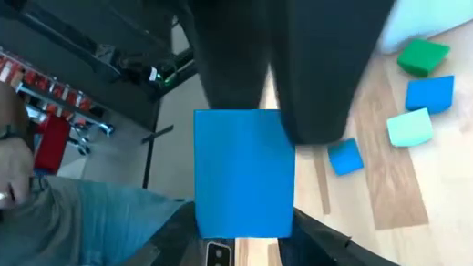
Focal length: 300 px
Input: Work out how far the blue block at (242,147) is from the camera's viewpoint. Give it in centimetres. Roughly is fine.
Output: I'd say 9 centimetres.
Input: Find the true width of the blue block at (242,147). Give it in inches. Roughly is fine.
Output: I'd put it at 1 inch.
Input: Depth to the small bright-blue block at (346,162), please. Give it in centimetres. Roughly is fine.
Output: About 33 centimetres from the camera.
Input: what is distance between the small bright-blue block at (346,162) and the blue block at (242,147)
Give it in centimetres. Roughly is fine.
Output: They're about 28 centimetres apart.
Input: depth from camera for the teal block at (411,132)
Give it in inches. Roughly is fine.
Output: I'd say 12 inches.
